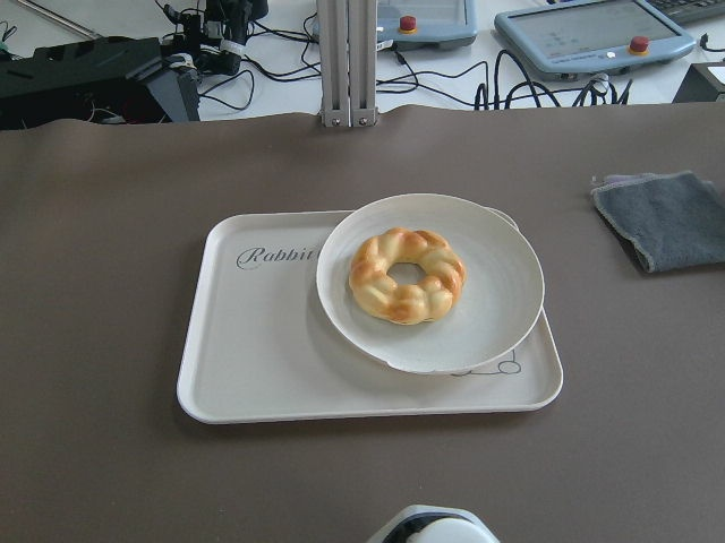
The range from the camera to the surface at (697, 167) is 60 centimeters.
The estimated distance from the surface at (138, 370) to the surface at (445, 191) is 35 centimeters.
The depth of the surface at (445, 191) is 57 centimeters.
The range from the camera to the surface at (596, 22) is 97 centimeters.
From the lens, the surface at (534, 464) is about 39 centimeters away.
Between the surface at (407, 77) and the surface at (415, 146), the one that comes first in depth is the surface at (415, 146).
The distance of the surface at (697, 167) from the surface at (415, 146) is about 32 centimeters.
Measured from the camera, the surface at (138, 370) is 44 centimeters away.
